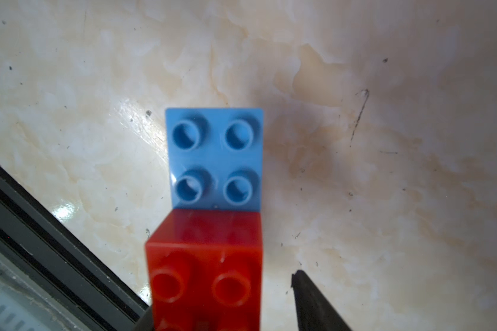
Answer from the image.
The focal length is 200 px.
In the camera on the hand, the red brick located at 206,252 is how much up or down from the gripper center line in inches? up: 1.8 inches
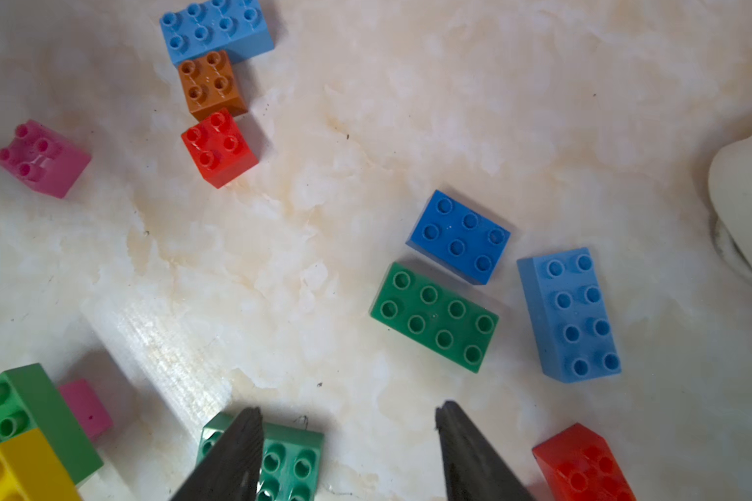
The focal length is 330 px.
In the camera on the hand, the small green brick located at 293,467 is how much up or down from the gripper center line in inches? down: 3.4 inches
